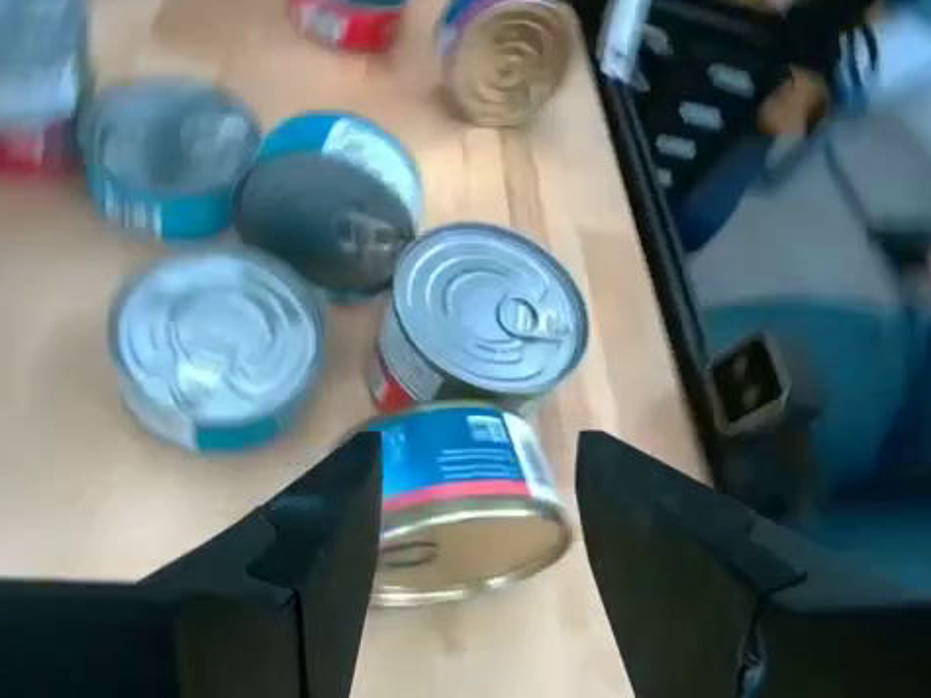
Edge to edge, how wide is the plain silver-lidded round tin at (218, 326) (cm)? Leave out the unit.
8

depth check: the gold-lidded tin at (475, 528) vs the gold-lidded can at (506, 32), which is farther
gold-lidded can

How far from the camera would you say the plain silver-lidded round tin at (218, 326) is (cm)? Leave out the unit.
26

